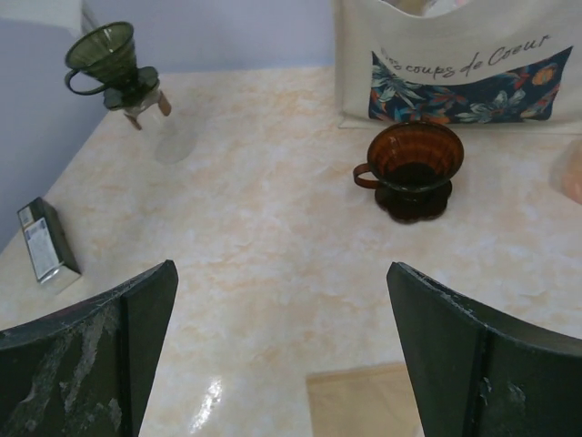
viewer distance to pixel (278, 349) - 41.0 cm
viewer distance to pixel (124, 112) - 55.5 cm
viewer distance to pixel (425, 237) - 43.7 cm
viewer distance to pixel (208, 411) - 39.2 cm
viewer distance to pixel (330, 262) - 45.2 cm
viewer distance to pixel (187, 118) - 69.9 cm
